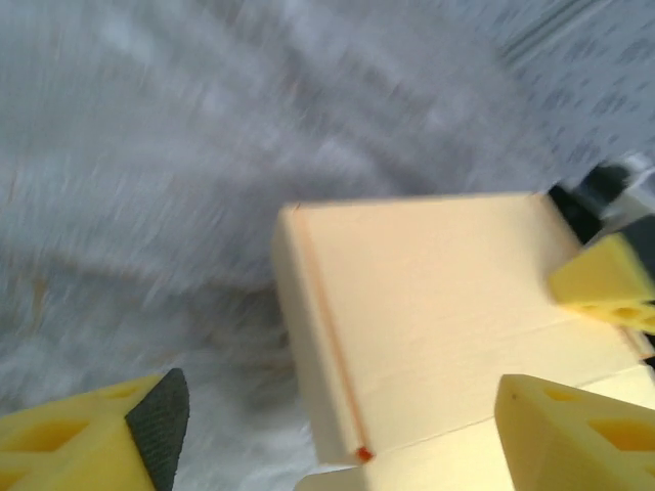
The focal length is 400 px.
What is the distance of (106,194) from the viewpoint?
18.0 centimetres

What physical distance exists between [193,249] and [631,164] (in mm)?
281

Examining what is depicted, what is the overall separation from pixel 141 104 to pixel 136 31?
0.05 metres

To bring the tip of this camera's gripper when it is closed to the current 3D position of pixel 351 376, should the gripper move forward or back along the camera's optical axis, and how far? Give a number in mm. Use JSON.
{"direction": "forward", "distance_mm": 50}

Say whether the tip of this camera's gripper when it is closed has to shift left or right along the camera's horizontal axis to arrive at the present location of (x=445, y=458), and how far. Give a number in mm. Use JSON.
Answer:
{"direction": "right", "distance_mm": 38}

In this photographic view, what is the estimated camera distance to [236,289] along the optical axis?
20.5 centimetres

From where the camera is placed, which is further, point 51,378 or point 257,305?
point 257,305

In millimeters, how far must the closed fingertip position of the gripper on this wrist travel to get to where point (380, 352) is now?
61

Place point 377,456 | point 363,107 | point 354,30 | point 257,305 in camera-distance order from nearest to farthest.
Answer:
point 377,456
point 257,305
point 363,107
point 354,30

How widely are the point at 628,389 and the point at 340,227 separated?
0.15 metres

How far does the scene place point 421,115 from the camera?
16.39 inches

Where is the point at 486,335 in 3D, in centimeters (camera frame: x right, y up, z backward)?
(6.6, -3.8, -17.1)

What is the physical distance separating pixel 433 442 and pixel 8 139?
204mm

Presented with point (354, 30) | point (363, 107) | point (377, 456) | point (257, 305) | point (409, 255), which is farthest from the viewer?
point (354, 30)

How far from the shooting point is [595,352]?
18.4cm

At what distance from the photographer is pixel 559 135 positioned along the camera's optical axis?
72.2cm

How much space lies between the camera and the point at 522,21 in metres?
0.73

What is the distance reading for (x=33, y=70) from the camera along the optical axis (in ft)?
0.59

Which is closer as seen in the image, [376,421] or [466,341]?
[376,421]

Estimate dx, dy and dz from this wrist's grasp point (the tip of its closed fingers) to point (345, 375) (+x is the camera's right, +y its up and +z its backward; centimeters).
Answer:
(0.3, -1.1, -5.0)

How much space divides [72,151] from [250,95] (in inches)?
4.76

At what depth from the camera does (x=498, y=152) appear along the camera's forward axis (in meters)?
0.52

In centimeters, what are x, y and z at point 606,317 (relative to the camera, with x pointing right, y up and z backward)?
(12.9, -3.4, -18.7)

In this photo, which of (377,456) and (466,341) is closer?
(377,456)

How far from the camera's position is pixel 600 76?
26.76 inches

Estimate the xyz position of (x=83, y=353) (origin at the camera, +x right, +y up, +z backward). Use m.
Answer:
(-0.095, -0.041, -0.152)

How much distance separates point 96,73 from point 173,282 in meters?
0.11
